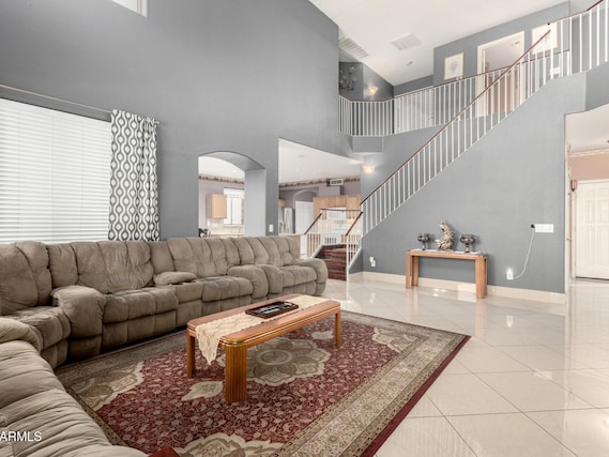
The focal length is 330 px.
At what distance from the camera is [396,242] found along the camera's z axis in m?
6.75

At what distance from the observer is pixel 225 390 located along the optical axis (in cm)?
218

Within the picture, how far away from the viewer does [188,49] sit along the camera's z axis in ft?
15.4

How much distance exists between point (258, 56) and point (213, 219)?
704 centimetres

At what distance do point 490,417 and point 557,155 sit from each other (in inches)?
185

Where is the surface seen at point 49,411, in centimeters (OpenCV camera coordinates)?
(-101, 72, 132)

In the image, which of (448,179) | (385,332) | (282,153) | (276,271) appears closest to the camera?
(385,332)

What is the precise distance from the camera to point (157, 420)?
1958 mm

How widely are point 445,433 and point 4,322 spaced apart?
272 centimetres

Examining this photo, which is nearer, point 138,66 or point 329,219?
point 138,66

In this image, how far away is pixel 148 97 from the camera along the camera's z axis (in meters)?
4.25

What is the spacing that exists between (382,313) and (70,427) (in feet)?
12.3

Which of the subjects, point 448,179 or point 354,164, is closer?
point 448,179

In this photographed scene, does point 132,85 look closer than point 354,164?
Yes

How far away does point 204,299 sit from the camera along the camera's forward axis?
374 cm

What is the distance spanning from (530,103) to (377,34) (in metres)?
4.00

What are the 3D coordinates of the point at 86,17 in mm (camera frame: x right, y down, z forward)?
(-2424, -2342, 3702)

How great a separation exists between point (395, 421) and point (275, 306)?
136 cm

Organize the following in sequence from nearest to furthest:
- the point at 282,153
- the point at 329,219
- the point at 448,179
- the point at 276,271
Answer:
the point at 276,271 < the point at 448,179 < the point at 282,153 < the point at 329,219

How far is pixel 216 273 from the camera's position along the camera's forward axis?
4534mm

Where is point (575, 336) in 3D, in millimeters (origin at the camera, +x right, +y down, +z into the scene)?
(2869, 1145, 3471)

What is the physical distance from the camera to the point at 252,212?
6.14m

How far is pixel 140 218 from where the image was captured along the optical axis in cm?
414
